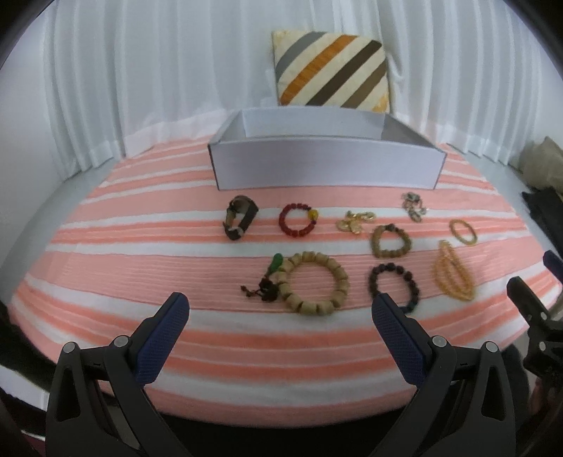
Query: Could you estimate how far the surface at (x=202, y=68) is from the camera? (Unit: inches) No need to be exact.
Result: 20
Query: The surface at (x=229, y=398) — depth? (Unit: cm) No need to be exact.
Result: 16
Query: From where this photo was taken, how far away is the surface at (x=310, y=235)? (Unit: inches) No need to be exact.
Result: 12
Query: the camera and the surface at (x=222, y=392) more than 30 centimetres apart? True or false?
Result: false
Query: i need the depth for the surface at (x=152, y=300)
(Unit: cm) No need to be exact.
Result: 24
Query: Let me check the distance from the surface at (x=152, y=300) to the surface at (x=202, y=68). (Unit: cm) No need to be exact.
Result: 68
